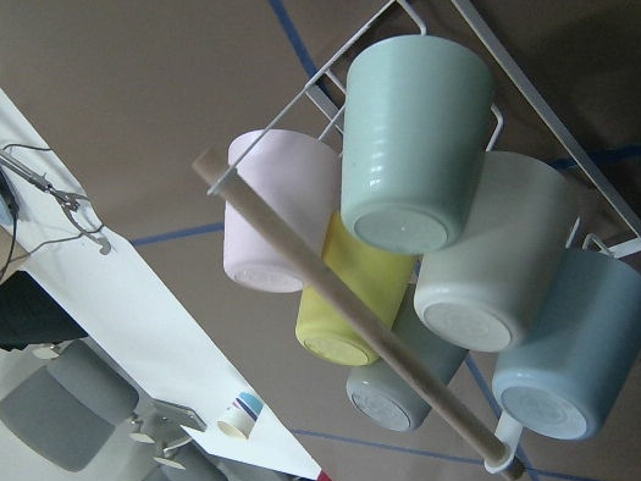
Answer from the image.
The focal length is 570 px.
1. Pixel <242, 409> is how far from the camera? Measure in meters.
Approx. 1.109 meters.
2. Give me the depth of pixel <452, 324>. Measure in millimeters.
Approx. 286 millimeters.
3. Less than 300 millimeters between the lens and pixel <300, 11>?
No.
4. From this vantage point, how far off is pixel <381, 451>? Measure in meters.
Approx. 0.806 meters.
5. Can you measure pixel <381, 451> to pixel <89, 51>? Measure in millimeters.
Approx. 627 millimeters.
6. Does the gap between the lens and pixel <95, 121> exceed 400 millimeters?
Yes.
